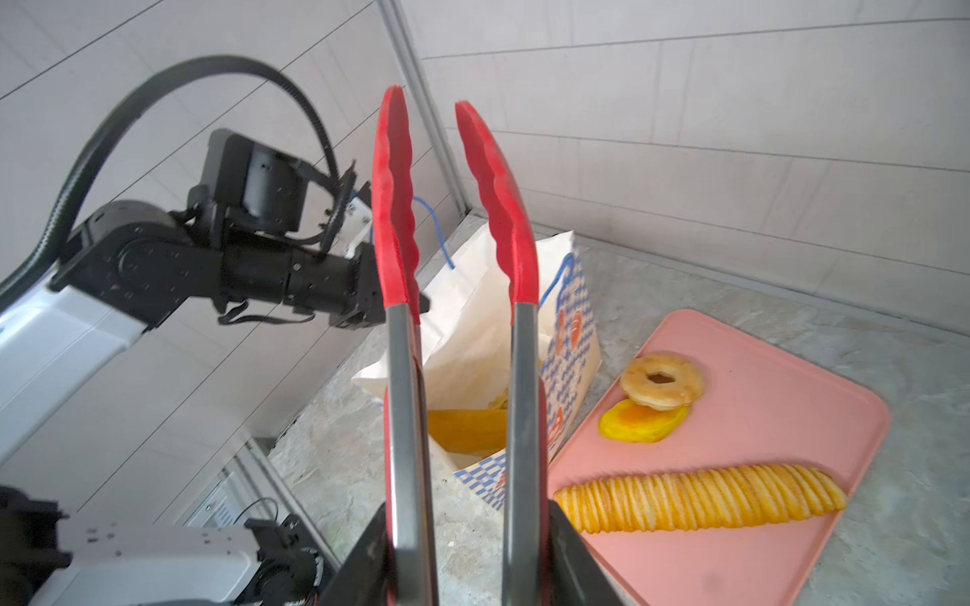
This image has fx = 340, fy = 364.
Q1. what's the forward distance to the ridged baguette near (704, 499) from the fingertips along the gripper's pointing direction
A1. 8.5 inches.

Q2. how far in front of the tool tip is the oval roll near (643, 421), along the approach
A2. 11.7 inches.

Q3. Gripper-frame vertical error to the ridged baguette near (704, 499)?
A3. Down by 10.7 inches.

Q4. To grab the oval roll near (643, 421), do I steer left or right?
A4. Right.

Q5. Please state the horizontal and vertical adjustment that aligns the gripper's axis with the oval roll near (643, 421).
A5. Right by 9.2 inches, down by 9.1 inches.

